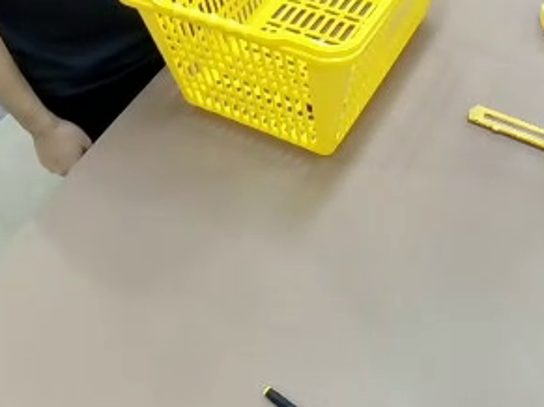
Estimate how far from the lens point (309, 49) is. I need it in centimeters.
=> ~55.2cm
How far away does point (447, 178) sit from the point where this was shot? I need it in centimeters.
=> ~69.9cm
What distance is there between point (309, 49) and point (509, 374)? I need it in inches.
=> ~13.2in
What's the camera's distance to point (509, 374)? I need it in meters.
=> ~0.573m
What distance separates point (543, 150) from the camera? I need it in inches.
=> ~28.1in
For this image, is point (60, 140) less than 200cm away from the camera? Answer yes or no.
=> yes
